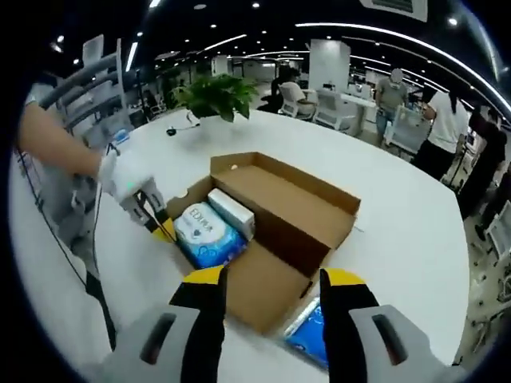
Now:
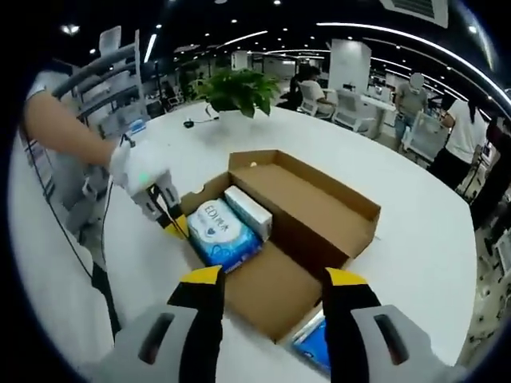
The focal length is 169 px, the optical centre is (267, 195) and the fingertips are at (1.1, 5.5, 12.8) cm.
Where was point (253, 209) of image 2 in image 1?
[235, 209]
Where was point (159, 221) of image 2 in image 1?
[147, 226]
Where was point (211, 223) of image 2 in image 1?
[196, 225]
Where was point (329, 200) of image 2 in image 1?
[309, 197]
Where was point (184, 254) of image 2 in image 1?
[173, 257]
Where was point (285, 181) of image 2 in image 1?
[265, 181]
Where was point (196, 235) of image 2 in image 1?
[182, 238]
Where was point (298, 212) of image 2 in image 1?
[279, 210]
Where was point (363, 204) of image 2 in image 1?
[343, 198]
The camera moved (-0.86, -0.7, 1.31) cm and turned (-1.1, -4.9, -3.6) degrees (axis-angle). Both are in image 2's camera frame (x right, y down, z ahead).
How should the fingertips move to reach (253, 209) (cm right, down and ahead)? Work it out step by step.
Match in image 1: (235, 209)
Lens distortion: small
With the camera's turn undone = (235, 209) rotated by (1.1, 4.9, 3.6) degrees = (249, 204)
Parallax in y = 204 - 209 = -5 px, too small to triangulate
Depth by eye ≈ 30.3 cm
Right of the camera = (x - centre x) * depth / focal length = (253 - 267) * 30.3 / 169 = -2.5 cm
Down from the camera = (y - centre y) * depth / focal length = (209 - 195) * 30.3 / 169 = 2.5 cm
From the fingertips = (right, down, depth) - fingertips = (-2.5, 2.5, 30.3) - (1.1, 5.5, 12.8) = (-3.6, -3.0, 17.5) cm
If I closed now, would that point be between the fingertips? no
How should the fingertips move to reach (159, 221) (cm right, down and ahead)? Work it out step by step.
Match in image 1: (147, 226)
Lens distortion: too large to triangulate
Depth by eye ≈ 24.6 cm
Right of the camera ≈ -18.8 cm
Down from the camera ≈ 4.6 cm
From the fingertips = (right, down, depth) - fingertips = (-18.8, 4.6, 24.6) - (1.1, 5.5, 12.8) = (-19.9, -0.9, 11.8) cm
If I closed now, would that point be between the fingertips? no
